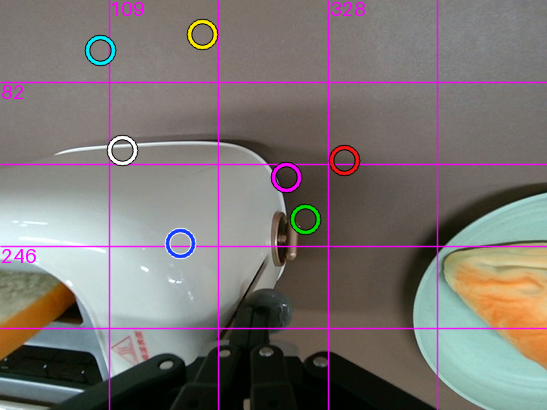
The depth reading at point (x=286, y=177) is 26cm.
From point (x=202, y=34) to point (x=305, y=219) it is 16cm.
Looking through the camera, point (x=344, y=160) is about 25cm away.
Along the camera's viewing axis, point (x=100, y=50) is 26cm out.
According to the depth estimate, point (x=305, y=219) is 27cm from the camera.
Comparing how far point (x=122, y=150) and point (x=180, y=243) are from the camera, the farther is point (x=122, y=150).
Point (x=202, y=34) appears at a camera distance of 24cm.
